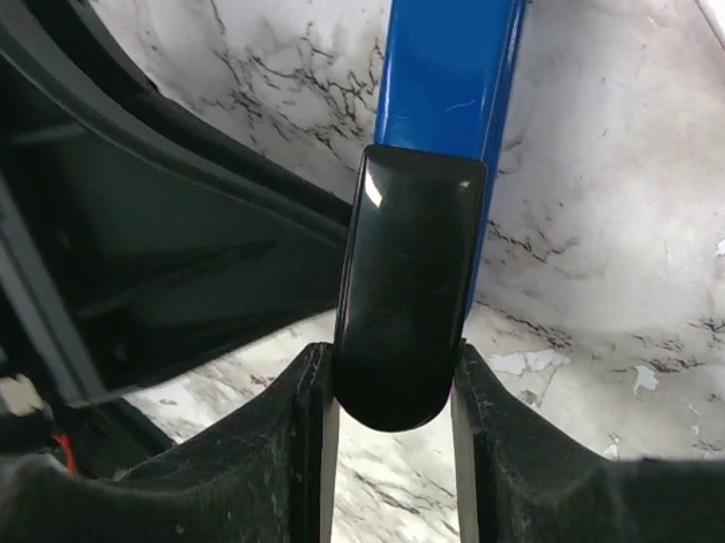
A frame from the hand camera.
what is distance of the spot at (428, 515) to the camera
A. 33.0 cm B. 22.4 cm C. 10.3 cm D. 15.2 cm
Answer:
B
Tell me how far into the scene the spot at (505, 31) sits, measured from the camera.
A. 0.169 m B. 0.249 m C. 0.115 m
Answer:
C
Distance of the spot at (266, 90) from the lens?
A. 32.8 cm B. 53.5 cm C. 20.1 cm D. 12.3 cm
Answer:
C
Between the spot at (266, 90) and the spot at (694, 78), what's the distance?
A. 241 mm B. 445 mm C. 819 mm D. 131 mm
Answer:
D
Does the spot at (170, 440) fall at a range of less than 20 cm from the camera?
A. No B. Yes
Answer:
A
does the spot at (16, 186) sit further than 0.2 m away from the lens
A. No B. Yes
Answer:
A
